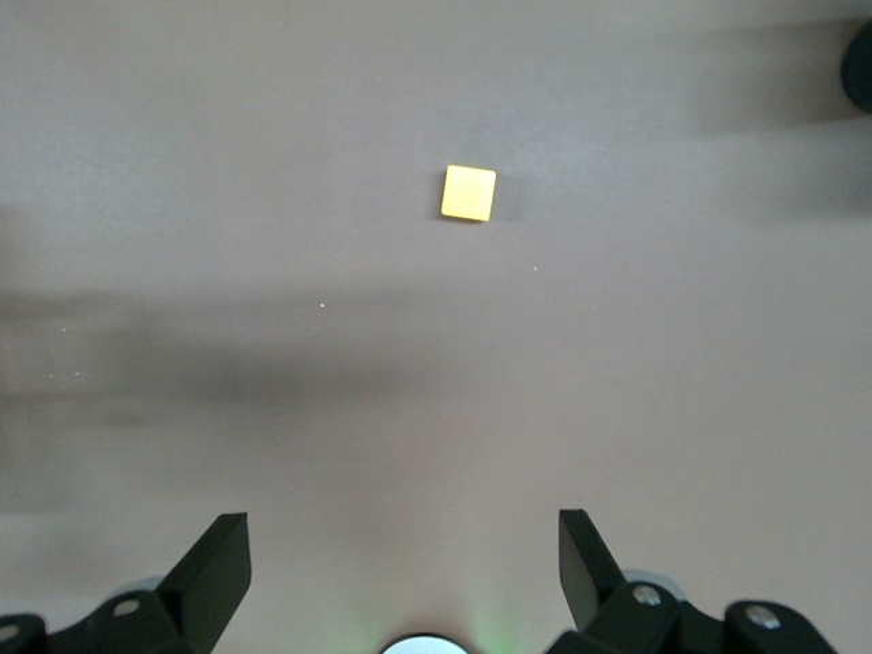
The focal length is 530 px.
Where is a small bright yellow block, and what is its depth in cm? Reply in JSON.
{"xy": [468, 198], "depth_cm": 53.3}
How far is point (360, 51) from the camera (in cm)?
55.1
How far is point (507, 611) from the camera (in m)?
0.693
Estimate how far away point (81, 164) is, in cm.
58.1
